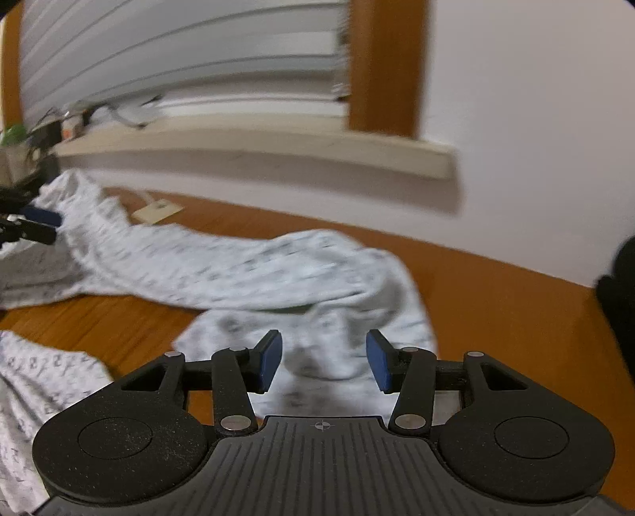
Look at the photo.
the surface at [464, 70] camera range (inches): 8.2
greater camera distance (the surface at [180, 389], the surface at [314, 172]): surface at [314, 172]
relative depth the surface at [102, 149] wrt the surface at [306, 431] (inches): 12.8
